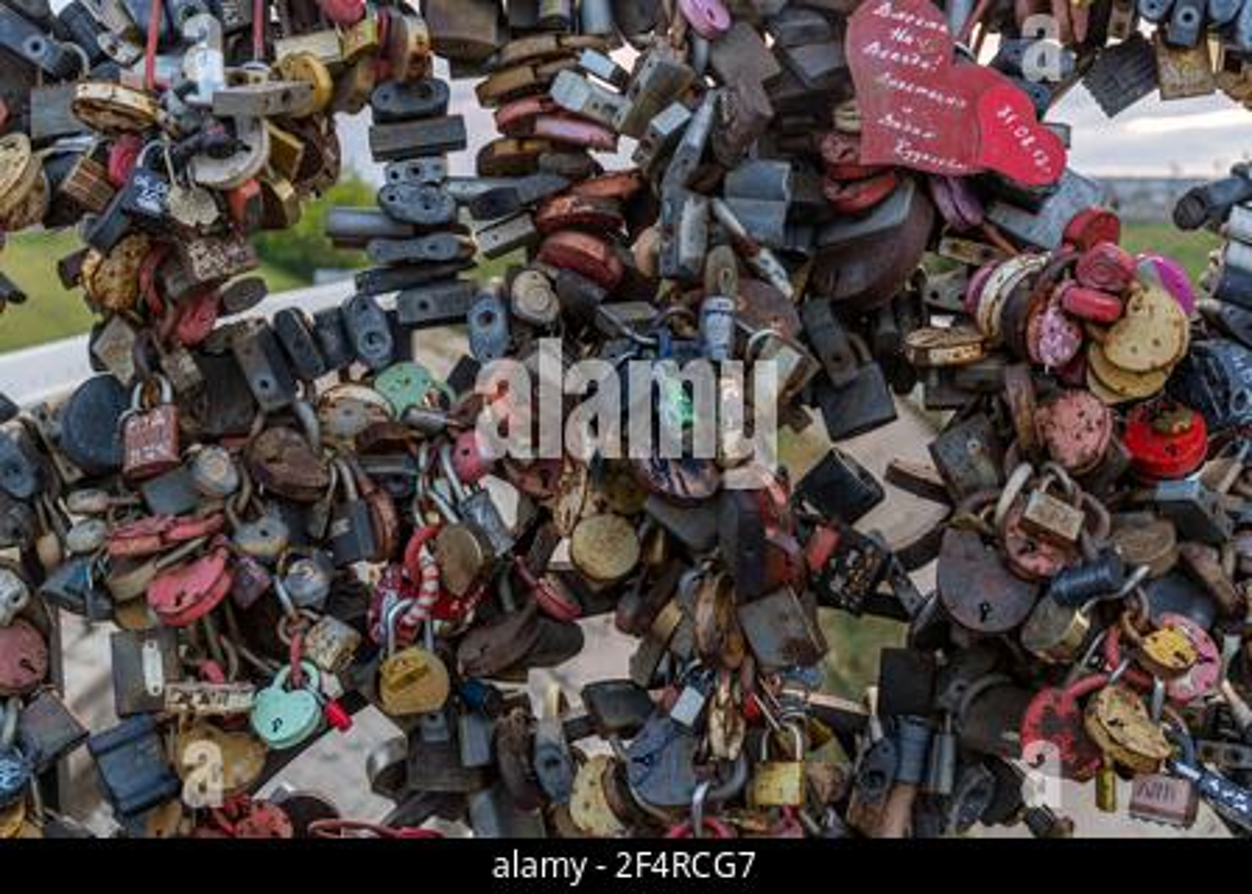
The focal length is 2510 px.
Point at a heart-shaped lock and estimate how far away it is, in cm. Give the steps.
Position in the image: (1015, 138)
Edge pixels: (979, 71), (1046, 182)
Span in the image = sqrt((1046 - 979)^2 + (182 - 71)^2) = 130 px
True span: about 8.8 cm
Distance = focal length * true span / span in the image = 2510 * 8.8 / 130 = 169.9 cm
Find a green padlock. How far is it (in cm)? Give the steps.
Position in the image: (289, 711)
Edge pixels: (266, 744), (314, 666)
Span in the image = sqrt((314 - 266)^2 + (744 - 666)^2) = 92 px
True span: about 6.3 cm
Distance = focal length * true span / span in the image = 2510 * 6.3 / 92 = 171.9 cm
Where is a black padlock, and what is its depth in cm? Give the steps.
Position in the image: (132, 766)
Edge pixels: (118, 724), (149, 808)
Span in the image = sqrt((149 - 118)^2 + (808 - 724)^2) = 90 px
True span: about 6.3 cm
Distance = focal length * true span / span in the image = 2510 * 6.3 / 90 = 175.7 cm
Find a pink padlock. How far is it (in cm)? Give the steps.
Position in the image: (1203, 666)
Edge pixels: (1189, 618), (1197, 699)
Span in the image = sqrt((1197 - 1189)^2 + (699 - 618)^2) = 81 px
True span: about 5.5 cm
Distance = focal length * true span / span in the image = 2510 * 5.5 / 81 = 170.4 cm
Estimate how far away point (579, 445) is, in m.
1.71
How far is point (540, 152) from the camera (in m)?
1.77
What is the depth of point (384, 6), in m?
1.75
